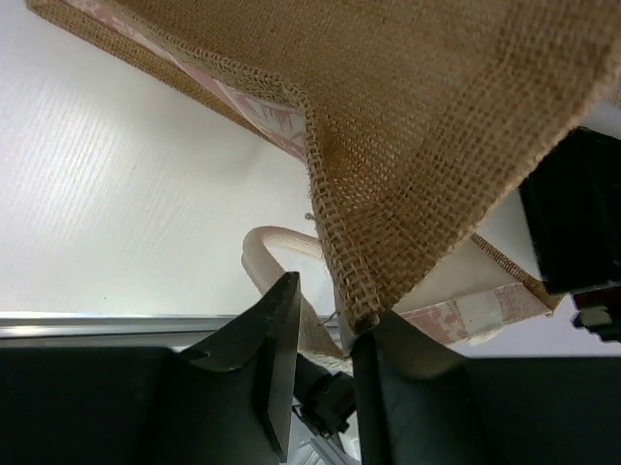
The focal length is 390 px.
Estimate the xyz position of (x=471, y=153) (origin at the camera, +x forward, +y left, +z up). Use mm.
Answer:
(86, -36, 18)

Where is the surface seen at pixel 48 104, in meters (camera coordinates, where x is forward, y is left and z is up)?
(0.231, 0.155, 0.076)

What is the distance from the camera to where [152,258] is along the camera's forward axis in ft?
1.114

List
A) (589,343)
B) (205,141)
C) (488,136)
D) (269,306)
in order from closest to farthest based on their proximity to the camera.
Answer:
(488,136), (269,306), (205,141), (589,343)

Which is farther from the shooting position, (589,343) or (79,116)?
(589,343)

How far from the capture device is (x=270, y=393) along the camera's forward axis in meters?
0.083

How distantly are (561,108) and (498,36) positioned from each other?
23 millimetres

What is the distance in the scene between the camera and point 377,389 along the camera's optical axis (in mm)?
71

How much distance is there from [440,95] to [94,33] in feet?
0.717

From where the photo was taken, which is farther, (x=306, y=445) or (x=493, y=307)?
(x=306, y=445)

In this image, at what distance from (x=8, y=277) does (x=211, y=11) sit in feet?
0.781

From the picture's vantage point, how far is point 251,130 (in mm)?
333

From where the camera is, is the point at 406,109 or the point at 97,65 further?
the point at 97,65

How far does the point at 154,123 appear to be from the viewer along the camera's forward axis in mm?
279

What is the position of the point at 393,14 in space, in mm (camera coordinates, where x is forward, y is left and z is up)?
(107, -23, 61)

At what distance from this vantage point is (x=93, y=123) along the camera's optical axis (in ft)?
0.827

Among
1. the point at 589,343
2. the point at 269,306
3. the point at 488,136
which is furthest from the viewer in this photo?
the point at 589,343

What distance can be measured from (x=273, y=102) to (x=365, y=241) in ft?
0.169

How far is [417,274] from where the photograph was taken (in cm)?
8.9

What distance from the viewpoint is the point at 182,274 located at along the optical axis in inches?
14.69

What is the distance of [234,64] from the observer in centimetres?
11.6

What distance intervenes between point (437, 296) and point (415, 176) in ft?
0.626

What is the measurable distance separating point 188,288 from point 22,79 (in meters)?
0.225
